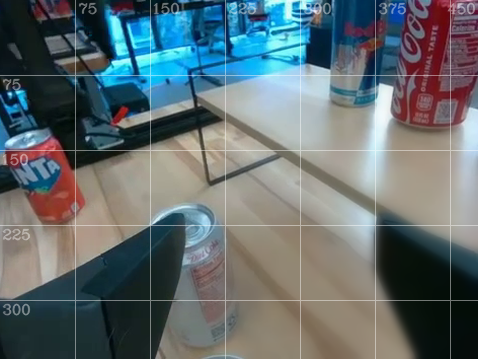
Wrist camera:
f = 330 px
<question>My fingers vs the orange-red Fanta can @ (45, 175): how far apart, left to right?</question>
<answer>28.2 cm to the left.</answer>
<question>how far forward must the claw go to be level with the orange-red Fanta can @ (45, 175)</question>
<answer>Estimated 30.1 cm.</answer>
